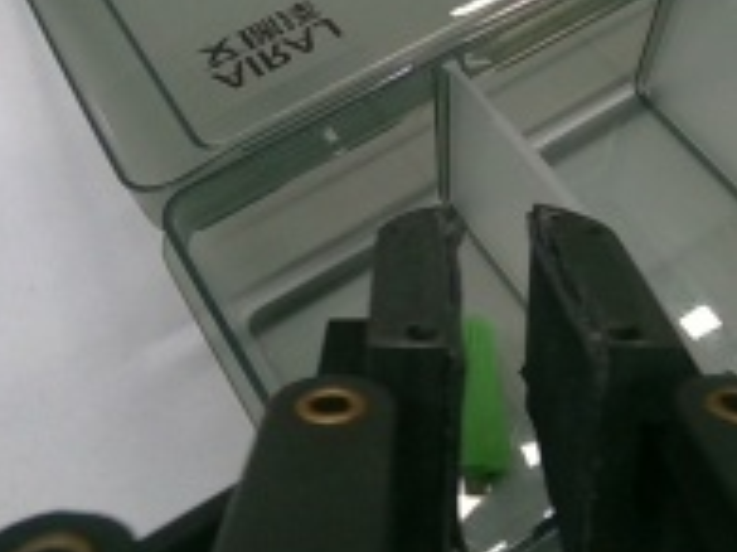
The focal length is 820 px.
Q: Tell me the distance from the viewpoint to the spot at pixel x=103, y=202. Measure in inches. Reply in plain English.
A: Measured from the camera, the spot at pixel x=103, y=202 is 6.6 in away.
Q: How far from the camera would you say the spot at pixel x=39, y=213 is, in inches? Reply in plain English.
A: The camera is separated from the spot at pixel x=39, y=213 by 6.6 in.
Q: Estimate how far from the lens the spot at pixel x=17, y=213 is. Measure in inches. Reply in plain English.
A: The spot at pixel x=17, y=213 sits 6.7 in from the camera.
